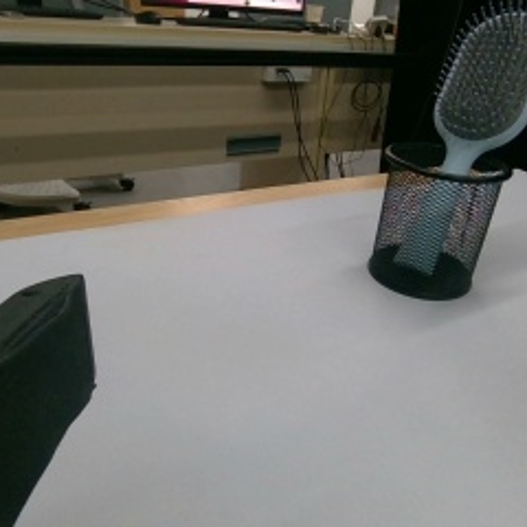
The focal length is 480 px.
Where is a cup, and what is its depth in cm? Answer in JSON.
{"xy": [438, 207], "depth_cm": 32.6}
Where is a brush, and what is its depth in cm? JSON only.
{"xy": [501, 60], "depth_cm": 34.8}
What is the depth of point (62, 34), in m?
1.196
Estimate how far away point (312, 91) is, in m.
1.658
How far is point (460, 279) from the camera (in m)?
0.357
